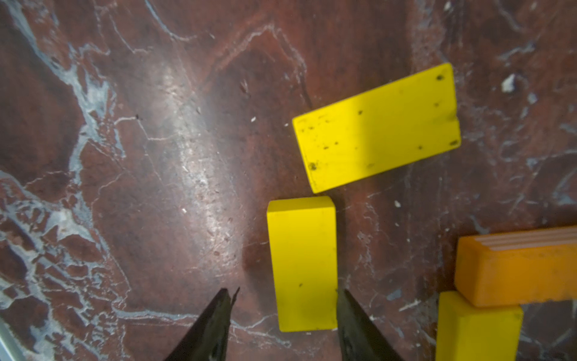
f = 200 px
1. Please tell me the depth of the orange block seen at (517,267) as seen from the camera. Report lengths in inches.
3.6 inches
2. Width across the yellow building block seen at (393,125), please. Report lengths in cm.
3.0 centimeters
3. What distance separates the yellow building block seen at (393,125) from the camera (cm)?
7.8 centimeters
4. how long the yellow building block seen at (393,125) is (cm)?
6.1 centimeters
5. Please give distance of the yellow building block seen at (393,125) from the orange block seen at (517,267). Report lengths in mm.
86 millimeters
